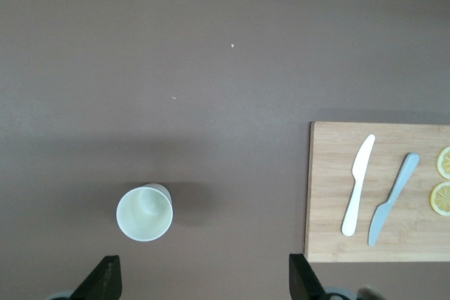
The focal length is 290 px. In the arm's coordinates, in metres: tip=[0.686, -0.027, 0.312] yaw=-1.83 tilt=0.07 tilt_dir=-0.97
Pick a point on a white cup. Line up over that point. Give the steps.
White cup: at (145, 207)
Where the gripper would land: (206, 179)
Offset right in the picture ≈ -0.103 m
Offset up in the picture ≈ -0.044 m
Picture right, in the arm's axes = (cos(yaw), sin(yaw)) = (cos(-1.83), sin(-1.83)) = (-0.256, -0.967)
Picture up, in the arm's axes = (-sin(yaw), cos(yaw)) = (0.967, -0.256)
Move = offset right × picture right + offset up × picture up = -0.103 × (-0.256, -0.967) + (-0.044) × (0.967, -0.256) = (-0.016, 0.111) m
New position = tip + move = (0.686, -0.027) + (-0.016, 0.111) = (0.670, 0.084) m
Length of the move = √((-0.016)² + 0.111²) = 0.112 m
Lined up to begin with (within 0.02 m)? 0.112 ≥ 0.02, so no
